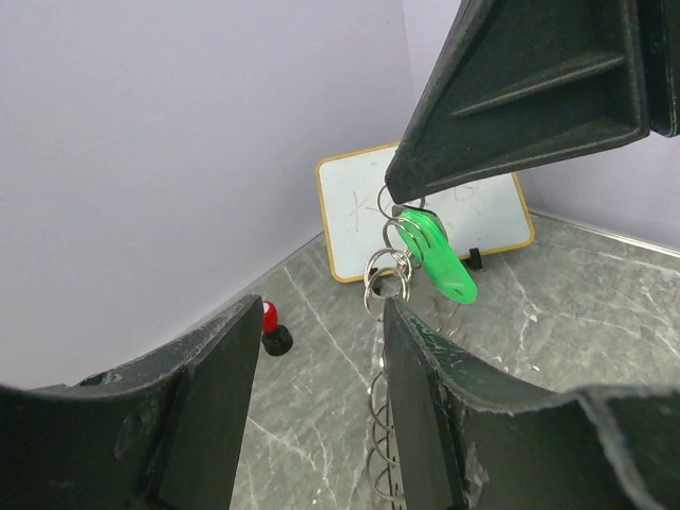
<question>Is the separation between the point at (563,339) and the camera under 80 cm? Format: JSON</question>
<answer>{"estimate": true}</answer>
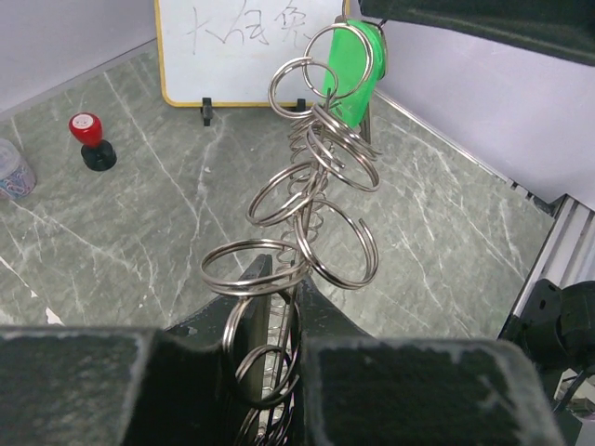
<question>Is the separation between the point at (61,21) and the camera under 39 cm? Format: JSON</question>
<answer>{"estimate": false}</answer>
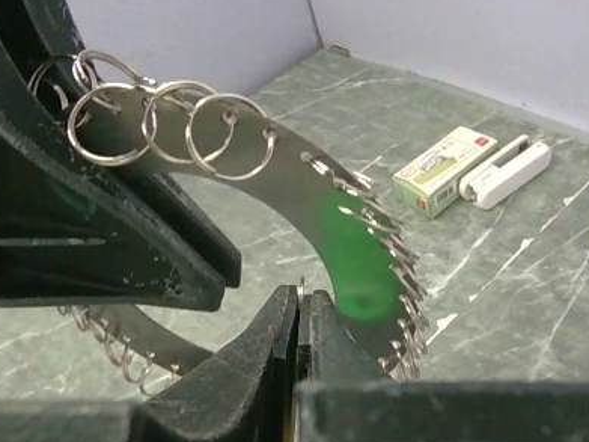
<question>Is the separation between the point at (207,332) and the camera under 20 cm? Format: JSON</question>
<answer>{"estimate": false}</answer>
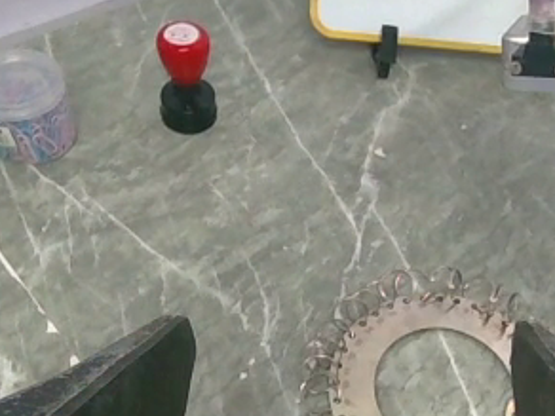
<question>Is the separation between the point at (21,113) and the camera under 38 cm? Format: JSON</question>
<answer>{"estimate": false}</answer>
